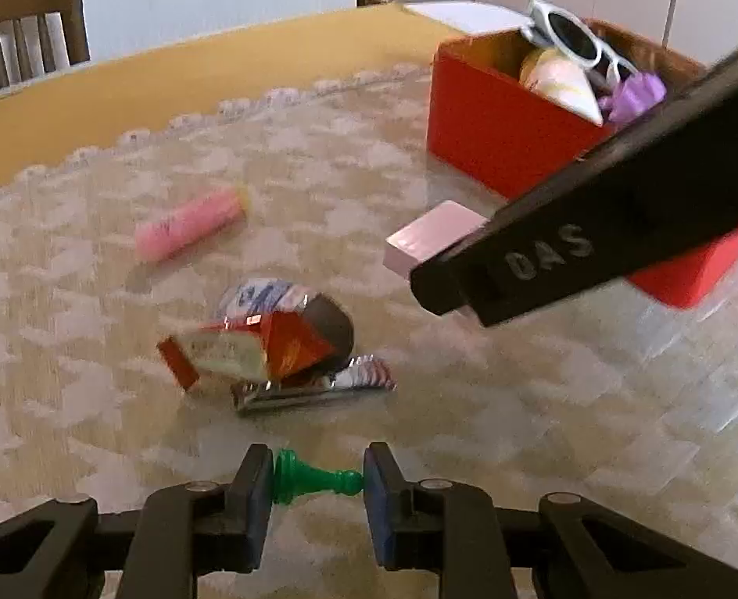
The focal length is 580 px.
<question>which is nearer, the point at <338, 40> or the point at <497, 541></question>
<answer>It's the point at <497, 541>.</answer>
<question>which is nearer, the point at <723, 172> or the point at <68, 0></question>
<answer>It's the point at <723, 172>.</answer>
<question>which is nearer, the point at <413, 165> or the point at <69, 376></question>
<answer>It's the point at <69, 376>.</answer>
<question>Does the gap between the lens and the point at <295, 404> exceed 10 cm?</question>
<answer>yes</answer>
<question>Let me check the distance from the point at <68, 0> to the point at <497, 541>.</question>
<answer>Roughly 97.9 cm in a straight line.</answer>
